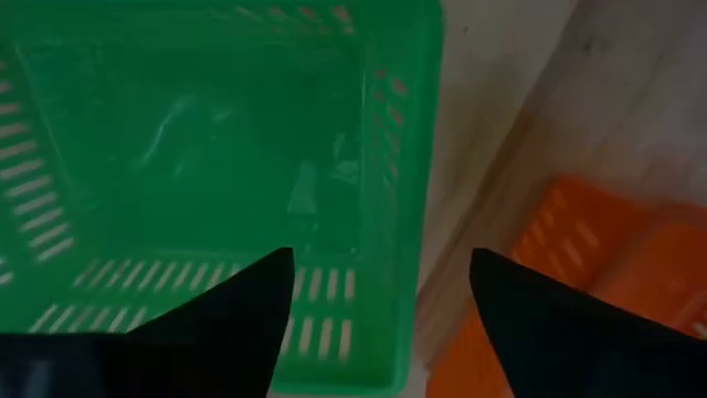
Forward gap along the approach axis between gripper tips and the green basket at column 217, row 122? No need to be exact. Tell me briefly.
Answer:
2 inches ahead.
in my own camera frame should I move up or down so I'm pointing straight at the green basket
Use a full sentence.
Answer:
It has to go up to point at the green basket.
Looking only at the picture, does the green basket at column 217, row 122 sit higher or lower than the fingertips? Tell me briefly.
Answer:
In the picture, the green basket at column 217, row 122 appears higher than the fingertips.
